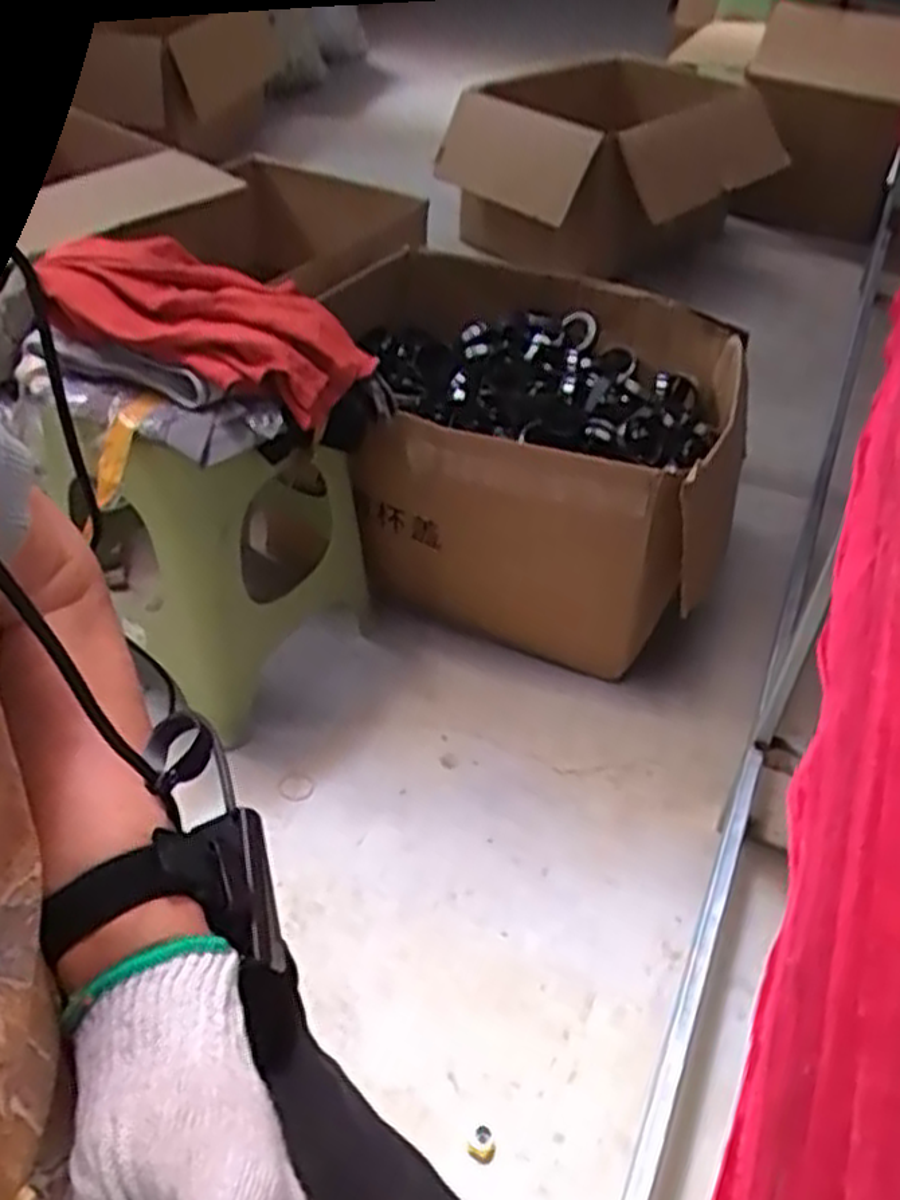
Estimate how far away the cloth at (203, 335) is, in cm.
110.9
